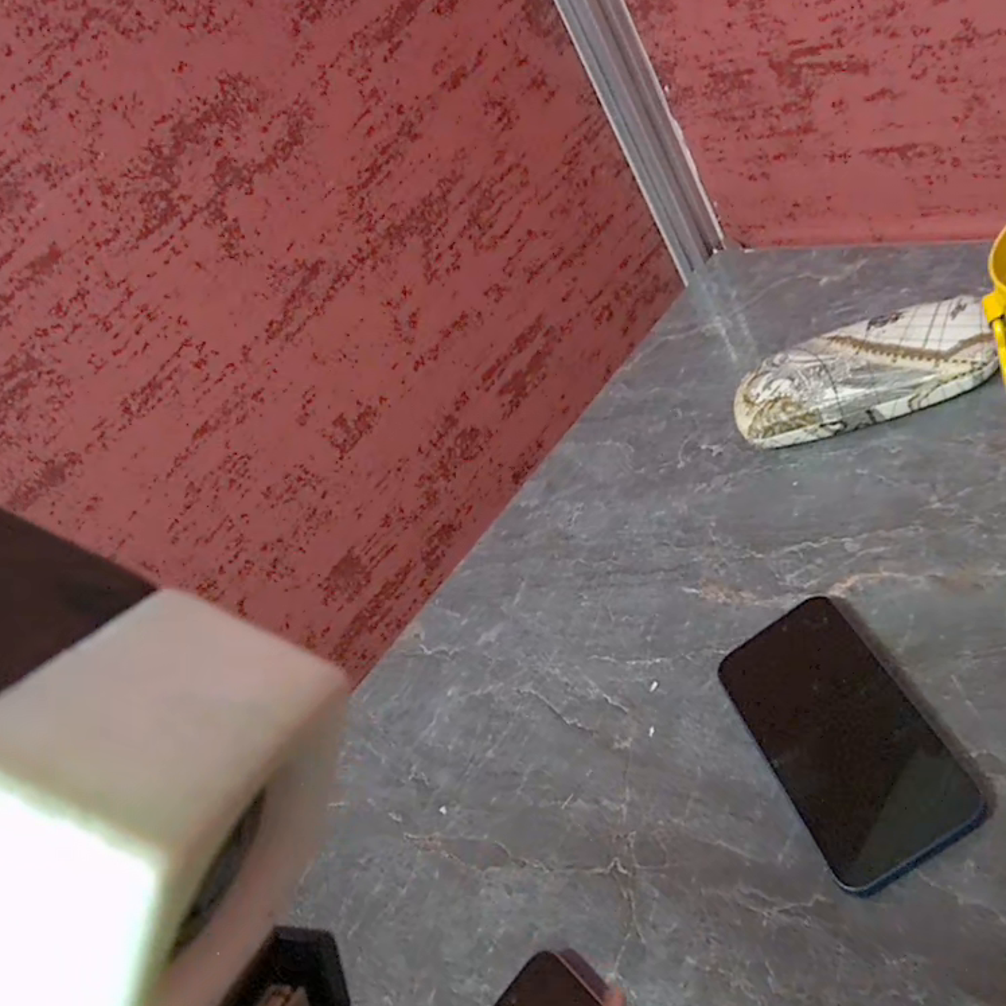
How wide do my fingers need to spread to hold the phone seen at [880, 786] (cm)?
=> 7.0 cm
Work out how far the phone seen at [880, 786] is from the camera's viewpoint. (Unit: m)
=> 0.399 m
